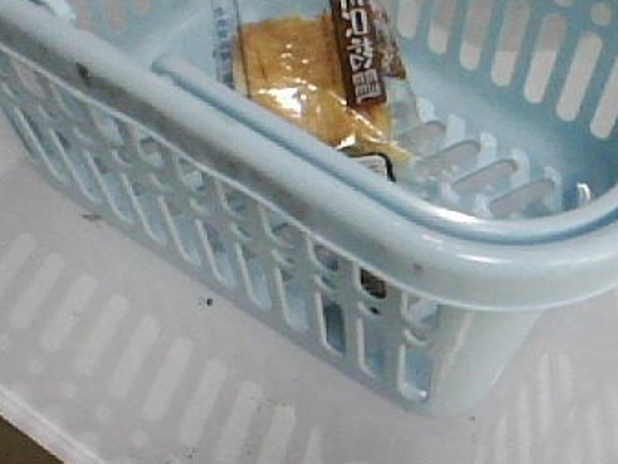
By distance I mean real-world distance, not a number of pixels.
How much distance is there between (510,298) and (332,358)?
6.97 inches

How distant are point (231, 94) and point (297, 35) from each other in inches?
7.80

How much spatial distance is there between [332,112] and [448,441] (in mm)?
159

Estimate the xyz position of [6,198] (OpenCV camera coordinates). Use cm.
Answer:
(-14.8, -1.5, 46.1)

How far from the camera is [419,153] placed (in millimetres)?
464

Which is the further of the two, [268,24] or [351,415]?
[268,24]

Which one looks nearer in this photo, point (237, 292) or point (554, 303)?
point (554, 303)

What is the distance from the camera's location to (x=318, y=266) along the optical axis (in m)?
0.311

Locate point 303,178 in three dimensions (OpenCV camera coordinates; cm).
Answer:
(-0.1, -1.4, 23.3)

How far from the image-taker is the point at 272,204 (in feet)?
0.812

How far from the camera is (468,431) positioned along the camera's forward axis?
38.8cm

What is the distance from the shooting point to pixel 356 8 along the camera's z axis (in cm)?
42.5

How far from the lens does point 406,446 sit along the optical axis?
0.385 meters

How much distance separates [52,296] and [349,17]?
0.189 m

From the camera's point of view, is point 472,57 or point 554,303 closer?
point 554,303

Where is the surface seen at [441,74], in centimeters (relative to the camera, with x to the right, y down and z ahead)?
(7.0, -8.3, 48.0)

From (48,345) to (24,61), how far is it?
0.567 ft

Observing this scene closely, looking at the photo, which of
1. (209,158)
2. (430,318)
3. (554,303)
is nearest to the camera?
(554,303)

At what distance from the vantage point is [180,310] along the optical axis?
424 millimetres

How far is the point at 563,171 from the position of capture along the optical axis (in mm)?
455

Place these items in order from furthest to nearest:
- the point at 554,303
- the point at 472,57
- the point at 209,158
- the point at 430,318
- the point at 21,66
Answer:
the point at 472,57 → the point at 21,66 → the point at 430,318 → the point at 209,158 → the point at 554,303

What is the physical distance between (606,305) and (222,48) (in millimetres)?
240

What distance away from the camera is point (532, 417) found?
39.2 cm
